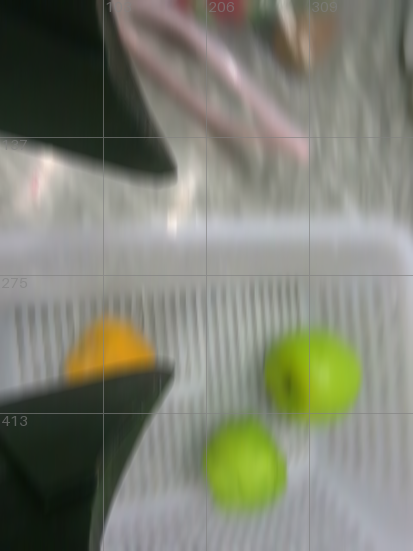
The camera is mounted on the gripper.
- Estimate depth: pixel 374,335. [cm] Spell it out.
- Twenty-nine centimetres
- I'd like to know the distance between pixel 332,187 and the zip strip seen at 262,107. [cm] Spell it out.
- Eleven centimetres
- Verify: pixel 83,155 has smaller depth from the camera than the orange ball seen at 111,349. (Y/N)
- Y
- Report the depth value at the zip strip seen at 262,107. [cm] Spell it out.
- Thirty-one centimetres
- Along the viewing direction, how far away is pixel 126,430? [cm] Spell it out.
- Nine centimetres
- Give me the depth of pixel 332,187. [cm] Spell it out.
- Thirty-five centimetres
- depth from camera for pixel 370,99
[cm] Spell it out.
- Thirty-seven centimetres
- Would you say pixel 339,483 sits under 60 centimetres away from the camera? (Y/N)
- Y
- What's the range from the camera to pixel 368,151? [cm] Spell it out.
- Thirty-seven centimetres
